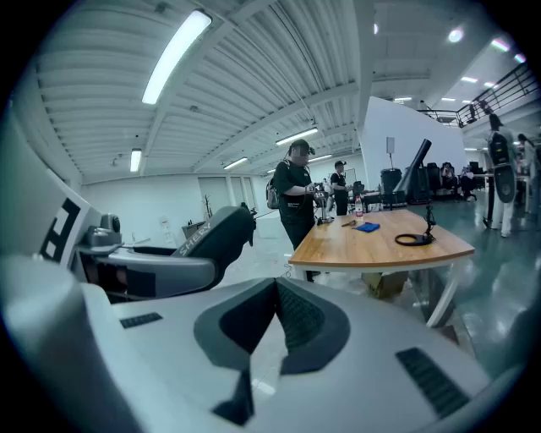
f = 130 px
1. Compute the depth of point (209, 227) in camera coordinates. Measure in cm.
14.5cm
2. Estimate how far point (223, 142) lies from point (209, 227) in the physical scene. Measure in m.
3.979m
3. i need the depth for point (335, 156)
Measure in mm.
4608mm
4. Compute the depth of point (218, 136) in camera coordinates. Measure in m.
2.890m
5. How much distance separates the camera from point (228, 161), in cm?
463.5cm
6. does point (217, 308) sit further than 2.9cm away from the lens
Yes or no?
yes
